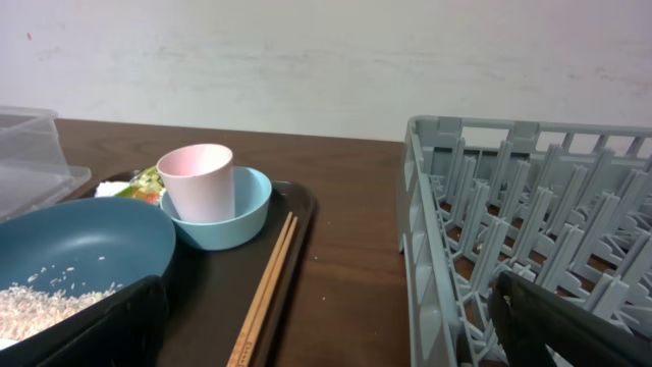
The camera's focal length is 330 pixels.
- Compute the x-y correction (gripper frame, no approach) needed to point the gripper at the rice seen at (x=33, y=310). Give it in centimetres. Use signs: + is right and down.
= -25.0, +14.6
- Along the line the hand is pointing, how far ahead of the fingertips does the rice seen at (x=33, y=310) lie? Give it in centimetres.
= 13.7
